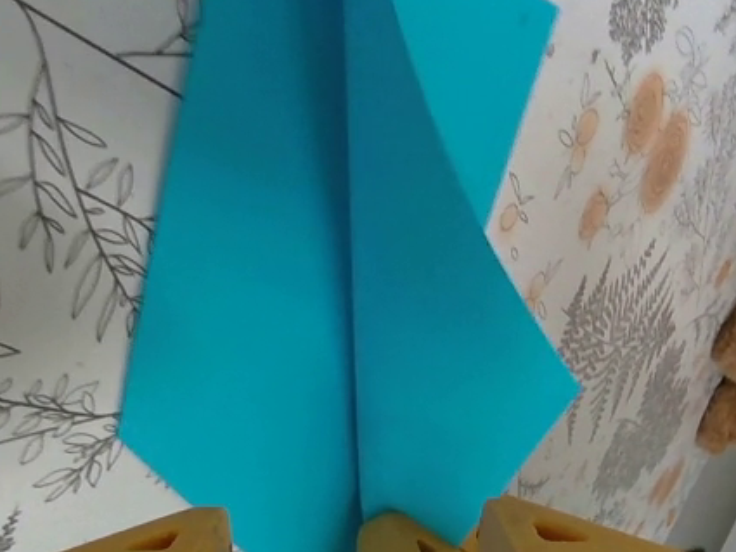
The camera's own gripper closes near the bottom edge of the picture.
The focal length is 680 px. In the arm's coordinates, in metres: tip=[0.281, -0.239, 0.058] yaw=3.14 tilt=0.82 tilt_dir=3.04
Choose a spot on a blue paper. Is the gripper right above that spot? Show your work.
Blue paper: pixel (342, 364)
Spot straight below the gripper: (160, 390)
Error right in the image ≈ 0.042 m
Error up in the image ≈ -0.014 m (measured parallel to the ground, though from here the point appears above the landing spot)
Image right, in the arm's axes = (cos(yaw), sin(yaw)) = (cos(3.14), sin(3.14)) = (-1.000, 0.002)
Image up, in the arm's axes = (-sin(yaw), cos(yaw)) = (-0.002, -1.000)
Move = error right · image right + error up · image up = 0.042 · (-1.000, 0.002) + (-0.014) · (-0.002, -1.000) = (-0.042, 0.014) m
New position = tip + move = (0.281, -0.239) + (-0.042, 0.014) = (0.239, -0.225) m
Distance to move = √((-0.042)² + 0.014²) = 0.044 m
Lined up (within 0.02 m)? 0.044 ≥ 0.02, so no
